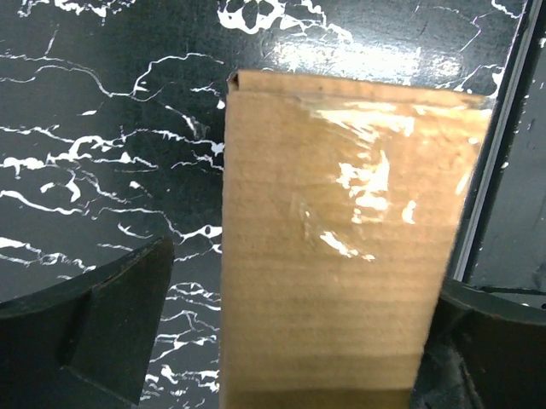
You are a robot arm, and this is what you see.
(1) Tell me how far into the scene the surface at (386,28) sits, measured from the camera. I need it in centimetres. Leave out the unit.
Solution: 22.4
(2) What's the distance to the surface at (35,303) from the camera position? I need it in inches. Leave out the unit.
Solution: 2.9
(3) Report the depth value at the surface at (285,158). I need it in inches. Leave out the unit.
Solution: 2.4
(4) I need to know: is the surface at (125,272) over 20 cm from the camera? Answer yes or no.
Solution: no
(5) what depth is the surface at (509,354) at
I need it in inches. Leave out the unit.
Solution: 2.5
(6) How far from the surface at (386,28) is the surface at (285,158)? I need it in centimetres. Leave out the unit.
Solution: 21.2
